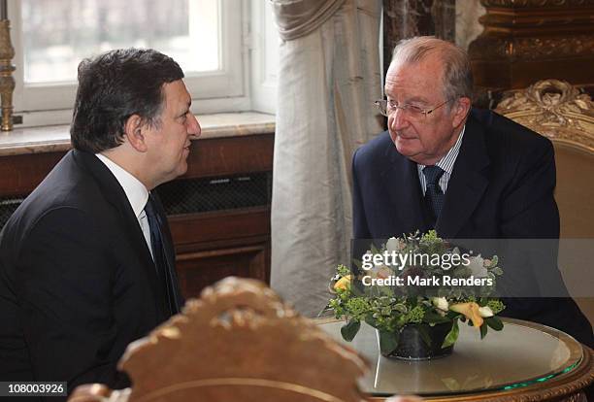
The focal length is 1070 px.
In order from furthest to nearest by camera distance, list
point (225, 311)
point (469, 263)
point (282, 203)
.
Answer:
point (282, 203) > point (469, 263) > point (225, 311)

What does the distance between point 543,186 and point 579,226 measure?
38cm

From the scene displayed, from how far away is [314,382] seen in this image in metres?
1.29

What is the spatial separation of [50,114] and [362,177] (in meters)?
1.52

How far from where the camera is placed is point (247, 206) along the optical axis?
434 cm

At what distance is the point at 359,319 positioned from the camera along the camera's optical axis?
92.1 inches

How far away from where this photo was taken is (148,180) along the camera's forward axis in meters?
2.66

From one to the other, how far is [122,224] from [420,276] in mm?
685

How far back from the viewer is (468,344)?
2.51 m

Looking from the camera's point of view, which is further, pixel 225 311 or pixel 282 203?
pixel 282 203

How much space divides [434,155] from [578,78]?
125cm

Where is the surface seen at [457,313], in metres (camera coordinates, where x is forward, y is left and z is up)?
(2.31, -0.35, -0.24)

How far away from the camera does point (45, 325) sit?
2.23 meters

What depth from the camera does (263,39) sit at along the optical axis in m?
4.55

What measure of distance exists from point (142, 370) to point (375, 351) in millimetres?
1192

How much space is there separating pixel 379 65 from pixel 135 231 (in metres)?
1.77

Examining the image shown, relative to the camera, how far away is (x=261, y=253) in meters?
4.38

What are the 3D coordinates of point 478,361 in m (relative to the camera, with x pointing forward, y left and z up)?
(2.38, -0.40, -0.36)

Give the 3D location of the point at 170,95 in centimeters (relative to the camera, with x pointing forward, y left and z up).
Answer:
(261, 31, 26)

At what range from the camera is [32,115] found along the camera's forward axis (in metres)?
4.25

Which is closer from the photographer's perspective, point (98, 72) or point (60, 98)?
point (98, 72)

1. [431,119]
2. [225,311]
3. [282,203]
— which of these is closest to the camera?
[225,311]
